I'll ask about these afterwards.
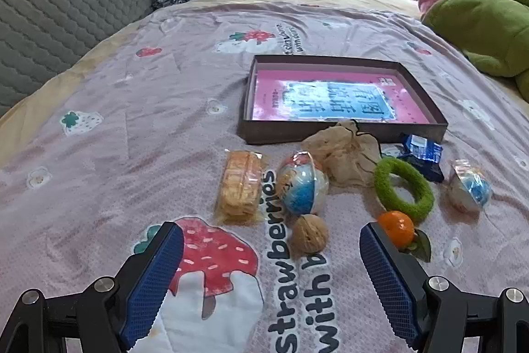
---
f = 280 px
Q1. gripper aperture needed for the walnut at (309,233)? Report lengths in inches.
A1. 1.3 inches.

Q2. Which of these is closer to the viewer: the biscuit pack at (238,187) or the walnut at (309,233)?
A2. The walnut.

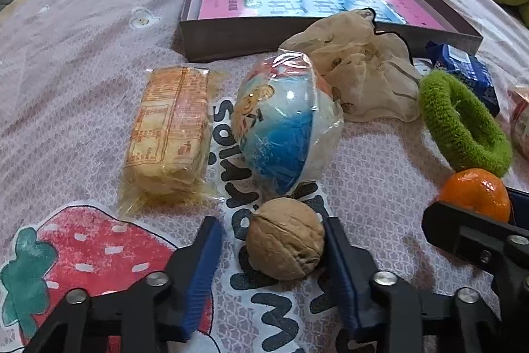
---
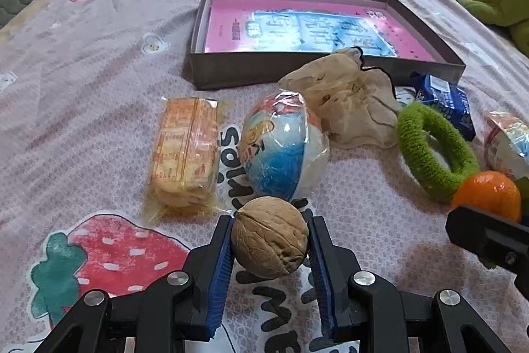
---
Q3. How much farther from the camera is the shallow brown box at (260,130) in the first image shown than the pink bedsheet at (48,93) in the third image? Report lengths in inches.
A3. 6.0 inches.

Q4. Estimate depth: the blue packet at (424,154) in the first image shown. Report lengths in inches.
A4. 12.4 inches.

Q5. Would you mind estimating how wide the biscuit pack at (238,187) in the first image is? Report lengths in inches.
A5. 1.7 inches.

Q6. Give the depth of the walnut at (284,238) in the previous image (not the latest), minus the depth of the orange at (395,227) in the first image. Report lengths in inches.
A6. -5.1 inches.

